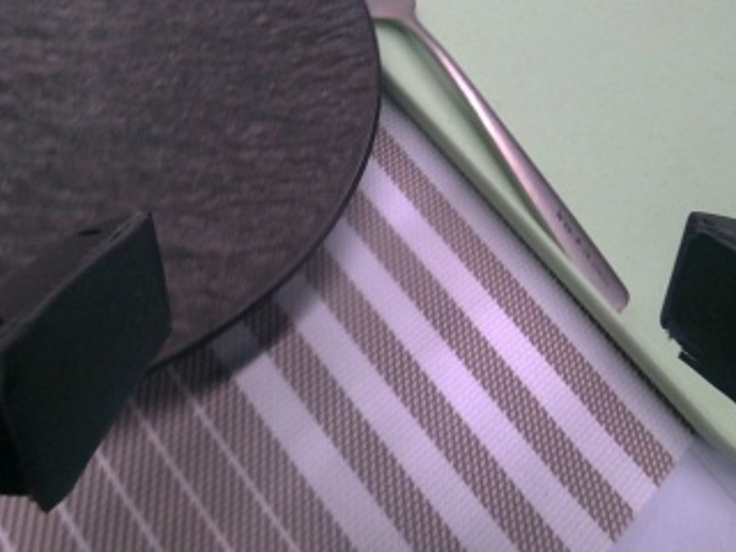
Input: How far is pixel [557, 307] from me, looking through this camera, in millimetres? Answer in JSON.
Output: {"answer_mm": 163}
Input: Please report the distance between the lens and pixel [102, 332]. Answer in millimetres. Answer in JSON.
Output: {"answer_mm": 70}
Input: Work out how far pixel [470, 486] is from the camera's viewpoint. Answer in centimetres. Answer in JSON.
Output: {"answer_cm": 13.8}
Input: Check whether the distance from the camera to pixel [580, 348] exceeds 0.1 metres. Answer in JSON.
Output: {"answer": true}
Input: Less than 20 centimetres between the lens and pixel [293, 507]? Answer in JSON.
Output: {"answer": true}
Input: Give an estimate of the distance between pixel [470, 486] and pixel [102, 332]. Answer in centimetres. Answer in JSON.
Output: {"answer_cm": 10.7}
